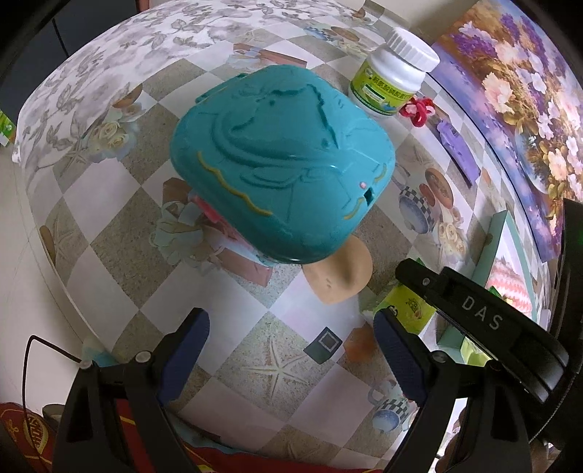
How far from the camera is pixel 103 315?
11.7cm

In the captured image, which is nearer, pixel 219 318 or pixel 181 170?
pixel 181 170

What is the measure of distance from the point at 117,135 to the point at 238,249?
0.160 m

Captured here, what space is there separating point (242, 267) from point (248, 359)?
2.54 inches

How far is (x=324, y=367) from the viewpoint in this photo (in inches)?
5.93

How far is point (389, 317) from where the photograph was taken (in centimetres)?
9.9

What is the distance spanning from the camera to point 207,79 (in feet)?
0.535

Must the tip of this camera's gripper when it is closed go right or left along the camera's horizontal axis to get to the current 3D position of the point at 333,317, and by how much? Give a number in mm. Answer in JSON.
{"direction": "right", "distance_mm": 32}

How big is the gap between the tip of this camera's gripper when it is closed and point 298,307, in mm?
24

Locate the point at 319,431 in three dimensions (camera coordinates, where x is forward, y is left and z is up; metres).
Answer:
(0.139, -0.024, -0.151)

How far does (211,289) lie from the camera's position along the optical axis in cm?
14.2

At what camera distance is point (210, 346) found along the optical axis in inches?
5.30

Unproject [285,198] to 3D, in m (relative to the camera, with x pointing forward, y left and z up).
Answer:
(0.070, 0.002, 0.016)

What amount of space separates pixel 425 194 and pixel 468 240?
90mm

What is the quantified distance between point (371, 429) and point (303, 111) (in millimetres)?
246

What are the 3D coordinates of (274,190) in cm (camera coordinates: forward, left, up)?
(7.0, 0.5, 1.9)

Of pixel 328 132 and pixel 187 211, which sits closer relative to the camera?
pixel 328 132

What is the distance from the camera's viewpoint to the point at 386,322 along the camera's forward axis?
0.096 metres

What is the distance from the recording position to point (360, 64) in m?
0.217

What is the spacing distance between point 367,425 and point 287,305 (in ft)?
0.472

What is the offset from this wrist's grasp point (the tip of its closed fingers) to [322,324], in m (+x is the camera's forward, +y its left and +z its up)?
(0.025, -0.023, -0.020)

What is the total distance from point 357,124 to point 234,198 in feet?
0.199

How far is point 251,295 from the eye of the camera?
148mm

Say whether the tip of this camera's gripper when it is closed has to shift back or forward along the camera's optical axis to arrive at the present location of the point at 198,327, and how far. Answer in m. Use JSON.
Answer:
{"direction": "back", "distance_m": 0.033}

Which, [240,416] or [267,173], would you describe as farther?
[240,416]
